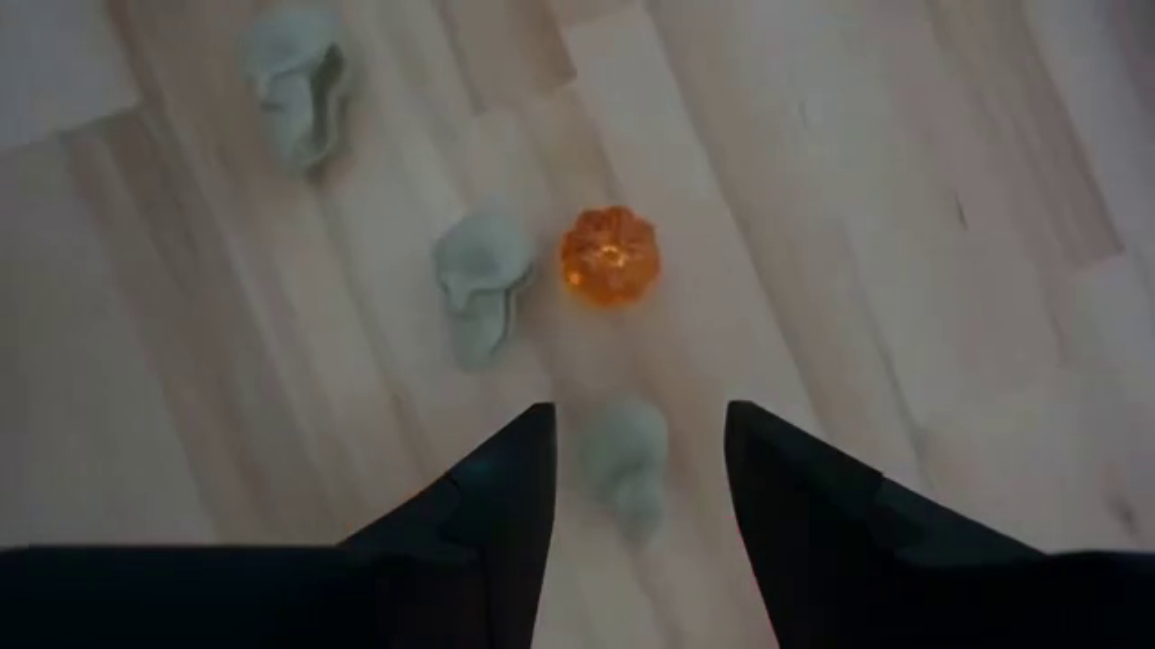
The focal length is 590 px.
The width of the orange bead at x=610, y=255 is 0.022 metres.
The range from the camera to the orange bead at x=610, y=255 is 0.131 metres.
